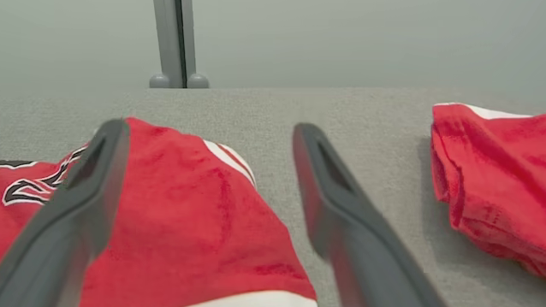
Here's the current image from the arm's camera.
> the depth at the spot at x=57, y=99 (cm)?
42.4
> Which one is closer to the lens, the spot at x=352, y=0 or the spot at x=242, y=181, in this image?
spot at x=242, y=181
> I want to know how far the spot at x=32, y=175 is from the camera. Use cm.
26.1
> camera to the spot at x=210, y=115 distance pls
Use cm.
39.9
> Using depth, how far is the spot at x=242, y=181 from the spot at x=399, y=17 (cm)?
55.3
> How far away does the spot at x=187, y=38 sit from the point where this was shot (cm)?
69.8
